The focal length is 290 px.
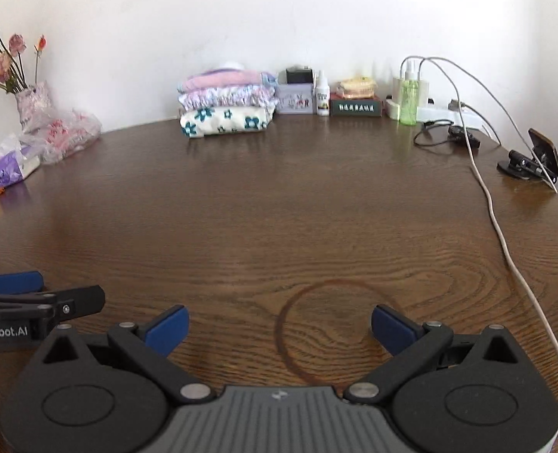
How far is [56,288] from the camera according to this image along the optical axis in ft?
0.64

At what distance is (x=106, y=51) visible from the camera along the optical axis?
1.942 ft

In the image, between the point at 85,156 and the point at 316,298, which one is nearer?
the point at 316,298

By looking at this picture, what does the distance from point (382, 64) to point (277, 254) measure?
577 millimetres

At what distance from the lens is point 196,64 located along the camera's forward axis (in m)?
0.61

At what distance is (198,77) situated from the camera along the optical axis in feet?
1.42

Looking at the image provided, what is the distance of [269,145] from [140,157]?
22.9 cm

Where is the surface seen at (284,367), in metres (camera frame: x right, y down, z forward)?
(0.003, 0.074, 0.139)

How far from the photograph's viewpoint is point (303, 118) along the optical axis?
540mm

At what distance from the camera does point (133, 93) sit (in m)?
0.67

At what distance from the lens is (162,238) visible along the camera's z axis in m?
0.24

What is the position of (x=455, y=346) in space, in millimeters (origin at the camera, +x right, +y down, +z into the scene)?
(56, 38, 73)

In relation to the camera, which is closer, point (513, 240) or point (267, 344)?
point (267, 344)

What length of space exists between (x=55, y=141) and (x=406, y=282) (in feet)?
2.73

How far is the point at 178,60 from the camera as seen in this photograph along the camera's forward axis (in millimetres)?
609

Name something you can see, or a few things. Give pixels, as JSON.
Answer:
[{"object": "dark ring stain", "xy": [331, 331]}, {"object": "stand", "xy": [543, 155]}]

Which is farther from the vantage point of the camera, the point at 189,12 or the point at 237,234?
the point at 189,12

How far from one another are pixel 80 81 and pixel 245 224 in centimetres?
83.0
